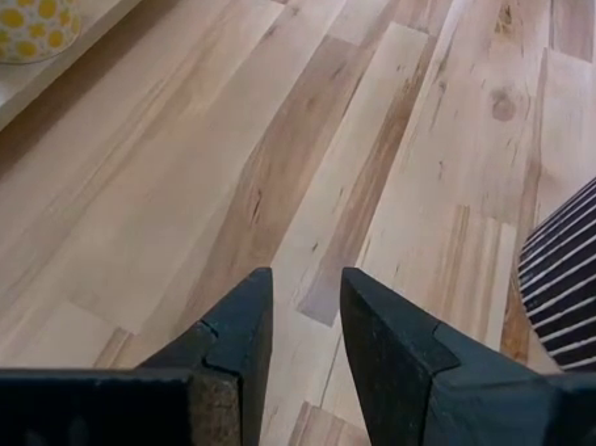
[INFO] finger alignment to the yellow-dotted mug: left: 5.5 in, up: 3.1 in
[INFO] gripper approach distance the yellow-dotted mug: 5.2 in
